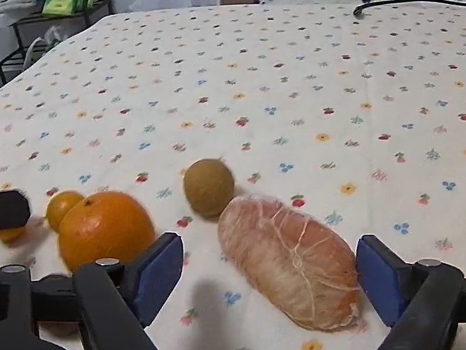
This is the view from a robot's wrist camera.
If a scanner swept across the photo starting from its left edge, which would it reach first, the peeled pomelo chunk or the dull brown round fruit at (207, 186)?
The dull brown round fruit.
After rotating the photo 90 degrees clockwise, is the dull brown round fruit at (207, 186) lower or higher than the peeled pomelo chunk?
Higher.
